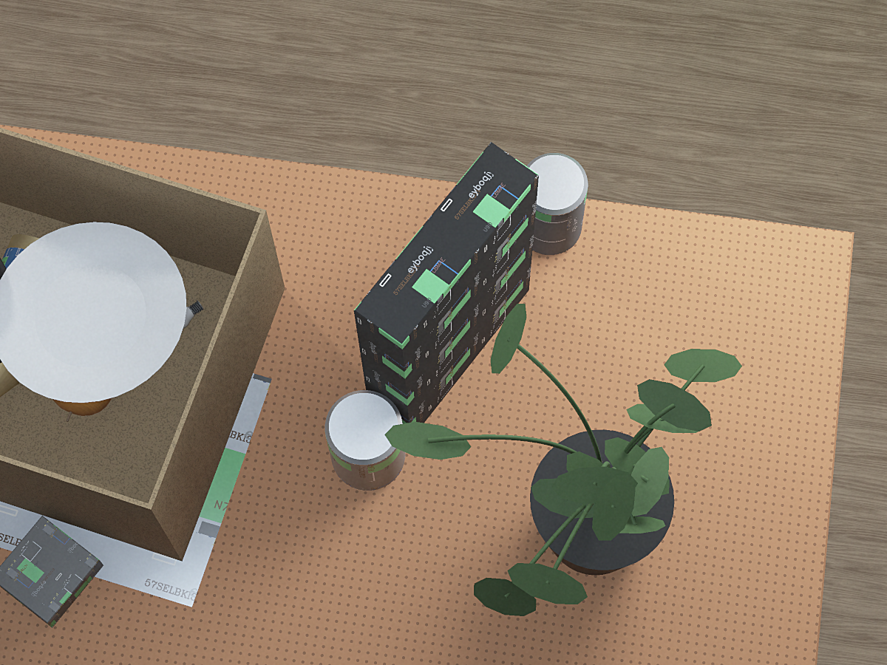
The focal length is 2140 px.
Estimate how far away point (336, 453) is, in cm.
203.4
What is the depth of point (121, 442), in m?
2.15
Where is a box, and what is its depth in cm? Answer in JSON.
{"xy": [47, 571], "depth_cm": 208.3}
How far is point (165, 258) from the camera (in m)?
2.04
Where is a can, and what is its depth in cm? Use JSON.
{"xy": [364, 440], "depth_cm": 203.4}
